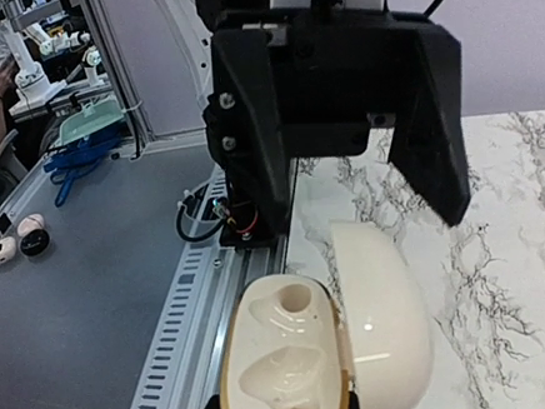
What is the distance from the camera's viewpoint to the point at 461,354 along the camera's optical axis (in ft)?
1.069

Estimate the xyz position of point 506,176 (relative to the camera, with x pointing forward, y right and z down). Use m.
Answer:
(0.484, 0.293, -0.033)

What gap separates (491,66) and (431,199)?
0.603m

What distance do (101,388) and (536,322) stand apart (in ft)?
1.358

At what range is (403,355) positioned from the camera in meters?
0.073

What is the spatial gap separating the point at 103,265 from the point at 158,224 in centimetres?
9.4

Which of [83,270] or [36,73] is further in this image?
[36,73]

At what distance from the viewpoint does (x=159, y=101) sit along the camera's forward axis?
28.98 inches

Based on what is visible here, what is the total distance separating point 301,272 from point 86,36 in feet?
3.206

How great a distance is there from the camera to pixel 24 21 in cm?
71.4

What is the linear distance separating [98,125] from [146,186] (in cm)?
25.6

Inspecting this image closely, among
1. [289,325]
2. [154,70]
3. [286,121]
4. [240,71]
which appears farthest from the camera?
[154,70]

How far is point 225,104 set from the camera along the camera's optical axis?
0.169 metres

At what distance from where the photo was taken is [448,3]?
575mm

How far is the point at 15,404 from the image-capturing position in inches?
14.68

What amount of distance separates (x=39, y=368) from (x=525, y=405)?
47.6 cm

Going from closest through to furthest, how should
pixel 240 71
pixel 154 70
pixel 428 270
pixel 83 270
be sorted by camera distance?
pixel 240 71
pixel 428 270
pixel 83 270
pixel 154 70

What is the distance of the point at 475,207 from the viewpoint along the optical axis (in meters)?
0.458

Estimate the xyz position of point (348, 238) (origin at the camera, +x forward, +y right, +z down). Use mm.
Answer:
(95, 17, 7)

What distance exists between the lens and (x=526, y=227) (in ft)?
1.362

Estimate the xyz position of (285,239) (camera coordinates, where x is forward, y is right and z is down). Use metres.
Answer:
(0.492, 0.015, 0.040)

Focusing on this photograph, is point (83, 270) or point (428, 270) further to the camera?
point (83, 270)

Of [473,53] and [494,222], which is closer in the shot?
[494,222]
